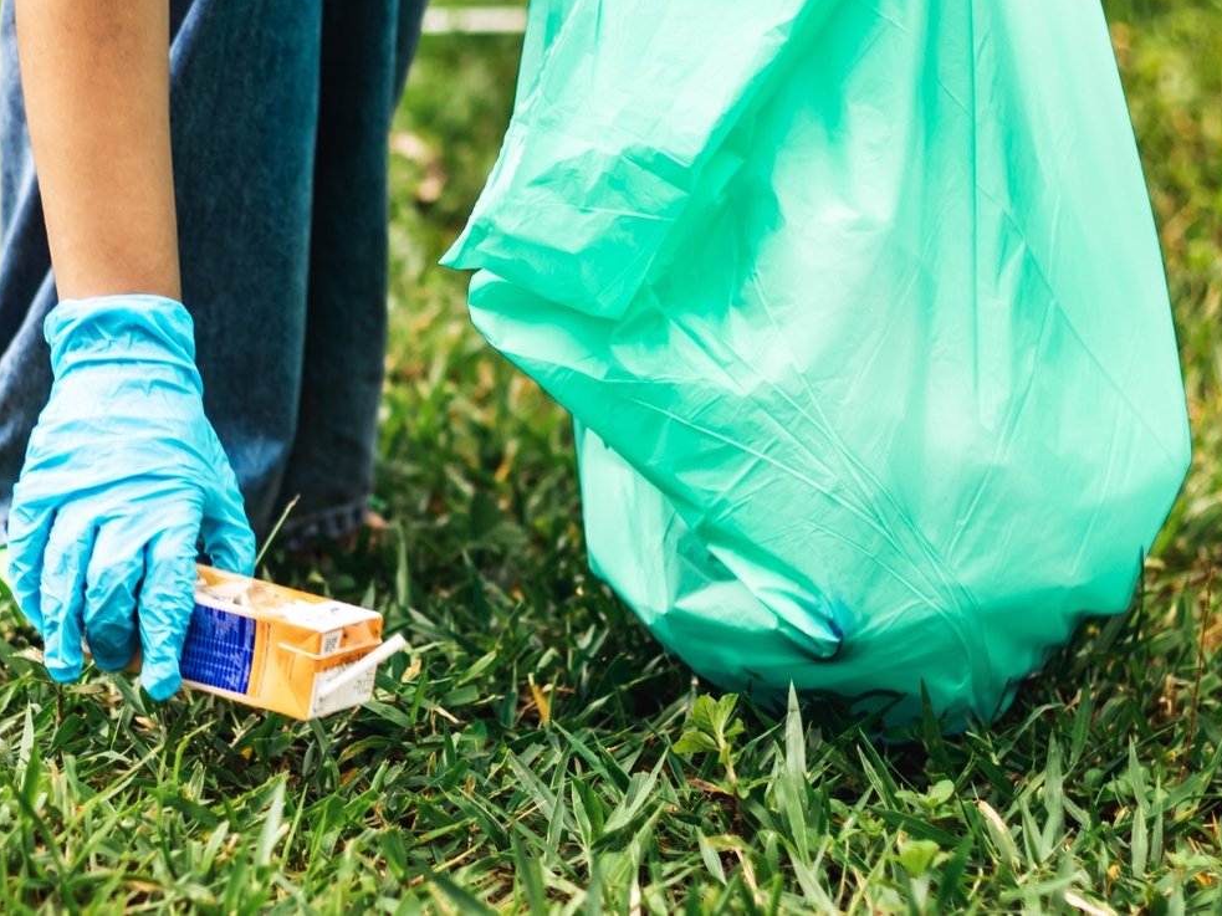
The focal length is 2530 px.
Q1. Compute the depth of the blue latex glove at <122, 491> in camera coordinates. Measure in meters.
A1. Close to 1.155 meters.

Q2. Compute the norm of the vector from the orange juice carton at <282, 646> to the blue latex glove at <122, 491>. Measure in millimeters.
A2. Best guess: 104 millimeters.

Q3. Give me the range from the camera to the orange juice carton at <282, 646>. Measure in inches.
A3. 44.5 inches, roughly.

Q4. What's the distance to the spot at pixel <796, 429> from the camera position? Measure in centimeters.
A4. Maybe 113.6 centimeters.

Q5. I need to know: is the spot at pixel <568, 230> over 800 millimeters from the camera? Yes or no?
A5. yes

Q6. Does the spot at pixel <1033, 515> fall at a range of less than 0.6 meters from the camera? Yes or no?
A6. no

